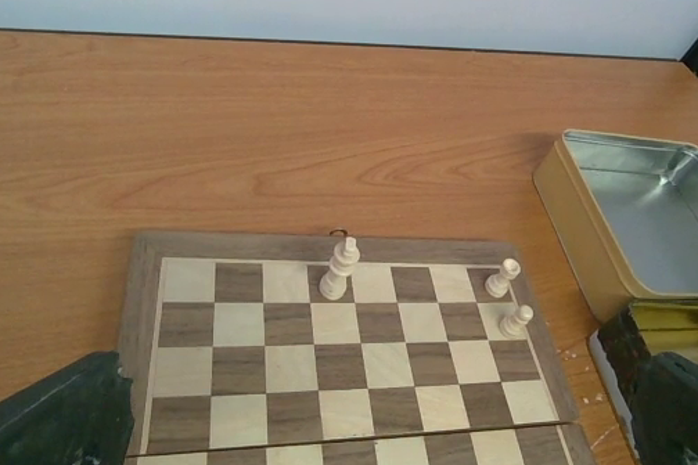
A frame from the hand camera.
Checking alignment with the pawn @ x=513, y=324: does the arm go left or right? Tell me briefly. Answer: The pawn @ x=513, y=324 is positioned to the gripper's right.
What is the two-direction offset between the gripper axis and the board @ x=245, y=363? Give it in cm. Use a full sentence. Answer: It's 8.0cm to the left and 15.5cm down in the gripper's frame.
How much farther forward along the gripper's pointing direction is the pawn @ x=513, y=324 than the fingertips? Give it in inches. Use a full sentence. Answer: In the gripper's forward direction, the gap from the tips to the pawn @ x=513, y=324 measures 9.1in.
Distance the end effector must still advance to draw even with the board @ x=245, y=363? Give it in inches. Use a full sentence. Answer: The forward distance from the fingertips along the gripper's axis to the board @ x=245, y=363 is 6.9in.
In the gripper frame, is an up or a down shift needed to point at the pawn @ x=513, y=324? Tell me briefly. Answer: Shift down.
